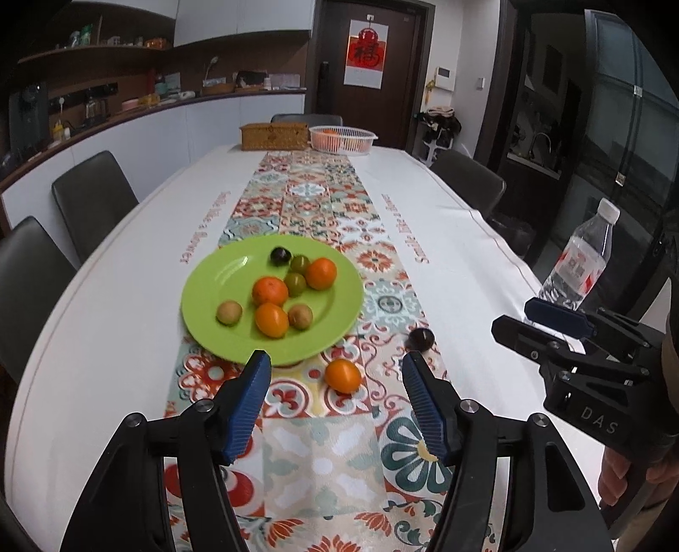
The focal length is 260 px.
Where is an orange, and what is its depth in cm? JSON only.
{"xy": [270, 317], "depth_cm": 25.4}
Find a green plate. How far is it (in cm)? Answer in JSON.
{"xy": [227, 274], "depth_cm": 32.6}
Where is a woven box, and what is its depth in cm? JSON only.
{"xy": [255, 135], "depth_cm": 82.6}
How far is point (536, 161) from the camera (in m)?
1.95
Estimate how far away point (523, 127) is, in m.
1.73
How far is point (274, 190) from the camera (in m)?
0.56
